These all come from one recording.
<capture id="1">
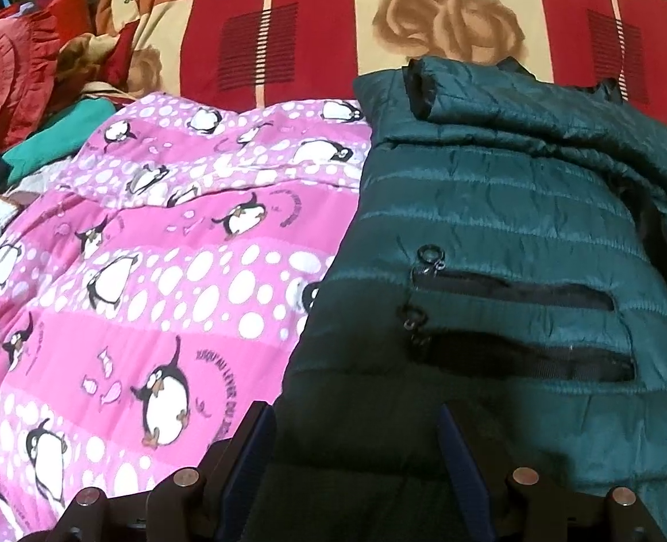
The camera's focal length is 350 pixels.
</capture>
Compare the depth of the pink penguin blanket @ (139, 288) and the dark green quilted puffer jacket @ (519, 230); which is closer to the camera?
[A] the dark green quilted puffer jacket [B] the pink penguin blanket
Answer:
A
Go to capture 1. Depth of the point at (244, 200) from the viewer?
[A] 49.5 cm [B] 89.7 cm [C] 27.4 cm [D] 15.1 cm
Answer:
C
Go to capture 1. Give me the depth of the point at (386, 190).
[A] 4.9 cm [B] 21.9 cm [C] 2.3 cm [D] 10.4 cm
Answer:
B
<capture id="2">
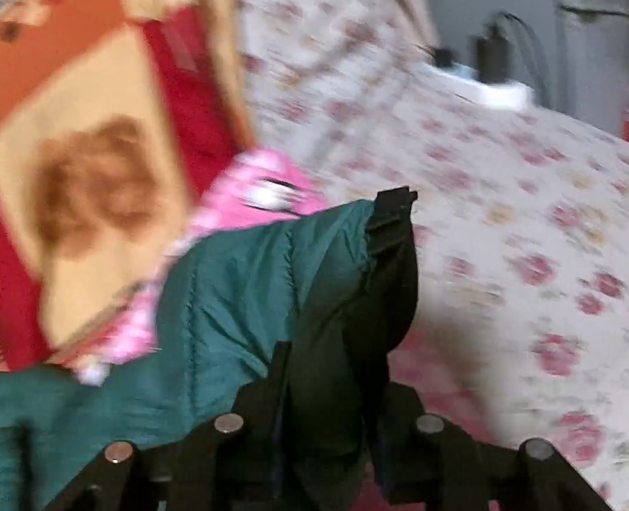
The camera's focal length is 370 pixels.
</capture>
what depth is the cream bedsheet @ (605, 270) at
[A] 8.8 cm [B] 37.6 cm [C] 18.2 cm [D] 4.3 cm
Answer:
C
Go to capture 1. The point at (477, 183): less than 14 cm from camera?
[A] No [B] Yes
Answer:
A
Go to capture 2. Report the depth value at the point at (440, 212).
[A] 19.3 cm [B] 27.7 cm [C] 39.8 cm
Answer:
B
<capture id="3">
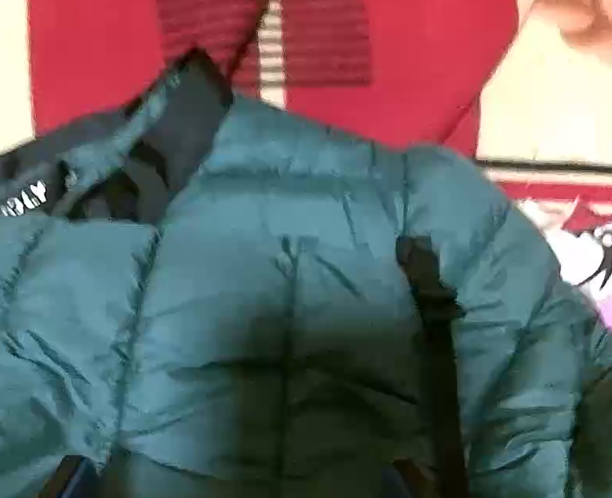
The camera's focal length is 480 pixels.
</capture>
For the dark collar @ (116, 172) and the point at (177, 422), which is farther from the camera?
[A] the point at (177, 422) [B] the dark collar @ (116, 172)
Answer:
B
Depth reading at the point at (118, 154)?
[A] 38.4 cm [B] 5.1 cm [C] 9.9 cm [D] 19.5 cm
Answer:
D
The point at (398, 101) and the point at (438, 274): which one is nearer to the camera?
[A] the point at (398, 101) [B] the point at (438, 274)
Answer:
B
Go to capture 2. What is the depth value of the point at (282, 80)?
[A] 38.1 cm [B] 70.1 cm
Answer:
A
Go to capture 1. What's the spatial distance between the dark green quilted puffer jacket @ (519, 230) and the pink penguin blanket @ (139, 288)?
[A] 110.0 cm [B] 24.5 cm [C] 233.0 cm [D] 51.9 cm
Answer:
B
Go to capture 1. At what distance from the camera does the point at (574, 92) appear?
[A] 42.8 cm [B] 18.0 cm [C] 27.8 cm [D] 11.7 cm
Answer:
C
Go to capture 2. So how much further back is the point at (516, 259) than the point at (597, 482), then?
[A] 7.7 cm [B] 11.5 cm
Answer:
B
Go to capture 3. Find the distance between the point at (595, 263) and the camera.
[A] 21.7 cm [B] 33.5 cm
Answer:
A
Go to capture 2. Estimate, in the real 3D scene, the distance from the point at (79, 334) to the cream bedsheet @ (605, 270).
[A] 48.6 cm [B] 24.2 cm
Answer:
A
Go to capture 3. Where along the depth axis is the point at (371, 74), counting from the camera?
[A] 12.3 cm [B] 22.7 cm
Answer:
B
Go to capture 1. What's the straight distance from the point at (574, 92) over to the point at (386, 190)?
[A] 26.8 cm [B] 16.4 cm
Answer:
A
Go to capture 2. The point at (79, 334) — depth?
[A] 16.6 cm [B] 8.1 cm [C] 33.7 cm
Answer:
C
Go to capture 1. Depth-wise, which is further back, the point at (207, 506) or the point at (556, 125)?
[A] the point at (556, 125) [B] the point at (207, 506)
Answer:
A
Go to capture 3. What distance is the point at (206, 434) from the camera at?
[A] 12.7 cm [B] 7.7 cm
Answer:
A
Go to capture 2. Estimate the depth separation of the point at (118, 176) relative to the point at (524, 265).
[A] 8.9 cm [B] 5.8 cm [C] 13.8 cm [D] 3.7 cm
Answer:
C
